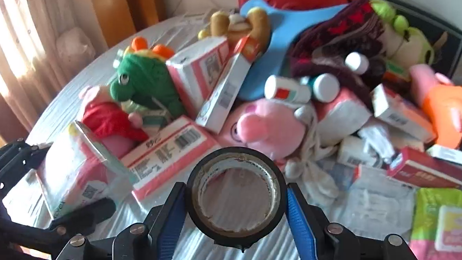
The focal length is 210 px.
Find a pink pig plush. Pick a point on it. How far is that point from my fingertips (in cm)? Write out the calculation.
Where the fingertips would meet: at (238, 189), depth ≈ 12.9 cm
Pink pig plush: at (266, 126), depth ≈ 23.7 cm
Forward = object depth - fingertip depth = 23.7 - 12.9 = 10.8 cm
Right of the fingertips ≈ 3.3 cm
Down from the fingertips ≈ -4.1 cm
Total distance = √(forward² + right² + down²) = √(10.8² + 3.3² + (-4.1)²) = 12.0 cm
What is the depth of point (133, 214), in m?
0.24
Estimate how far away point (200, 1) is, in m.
0.75
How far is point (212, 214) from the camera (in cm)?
23.7
